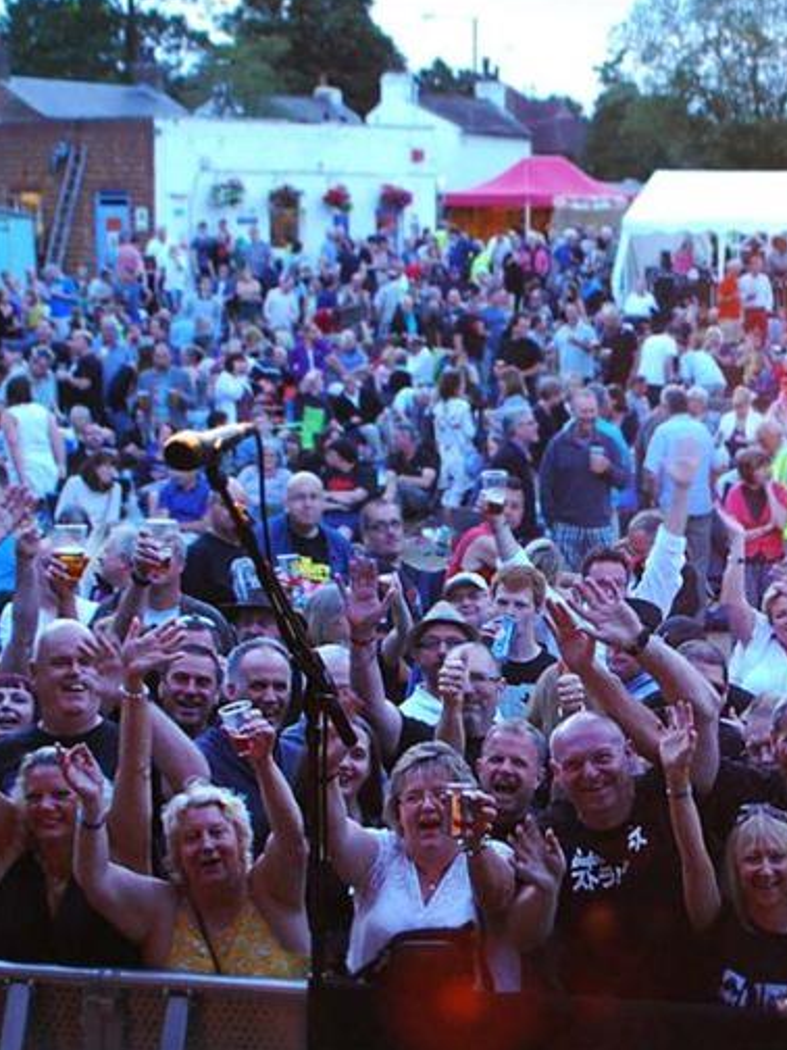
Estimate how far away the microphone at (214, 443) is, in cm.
333.8
